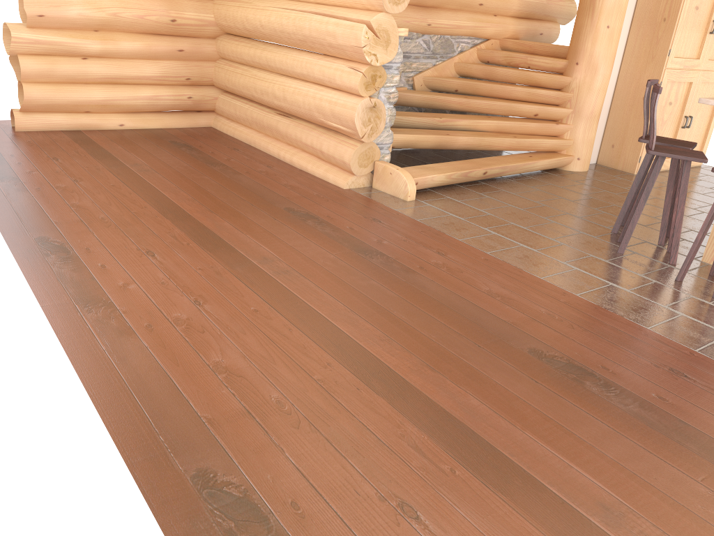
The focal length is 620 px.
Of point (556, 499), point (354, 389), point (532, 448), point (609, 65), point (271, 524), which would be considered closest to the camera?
point (271, 524)

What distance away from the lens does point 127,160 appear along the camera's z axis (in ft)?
20.5

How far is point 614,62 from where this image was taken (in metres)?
7.87

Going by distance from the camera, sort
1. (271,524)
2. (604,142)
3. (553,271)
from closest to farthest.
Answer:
1. (271,524)
2. (553,271)
3. (604,142)

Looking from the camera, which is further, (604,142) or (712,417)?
(604,142)

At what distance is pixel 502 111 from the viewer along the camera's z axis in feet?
24.9

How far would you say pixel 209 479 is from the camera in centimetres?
228

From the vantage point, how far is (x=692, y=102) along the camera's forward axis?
819cm

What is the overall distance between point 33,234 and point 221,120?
4.25 meters

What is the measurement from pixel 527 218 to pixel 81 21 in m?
5.27

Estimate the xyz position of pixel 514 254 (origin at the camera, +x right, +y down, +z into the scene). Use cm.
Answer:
(122, -11, 481)

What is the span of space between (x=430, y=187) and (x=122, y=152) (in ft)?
10.7

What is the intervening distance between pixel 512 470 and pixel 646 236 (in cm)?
382

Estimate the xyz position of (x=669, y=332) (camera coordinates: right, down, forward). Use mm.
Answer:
(1917, 395, 3790)

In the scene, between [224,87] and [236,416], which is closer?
[236,416]

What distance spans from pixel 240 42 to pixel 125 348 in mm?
5378

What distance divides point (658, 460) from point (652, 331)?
1343 millimetres

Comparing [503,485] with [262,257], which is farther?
[262,257]

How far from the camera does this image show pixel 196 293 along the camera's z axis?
3659 mm

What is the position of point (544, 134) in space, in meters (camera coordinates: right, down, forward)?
(2.34, -1.66, 7.69)

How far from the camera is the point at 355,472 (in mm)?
2386

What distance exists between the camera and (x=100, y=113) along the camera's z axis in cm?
743

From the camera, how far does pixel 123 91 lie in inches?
292
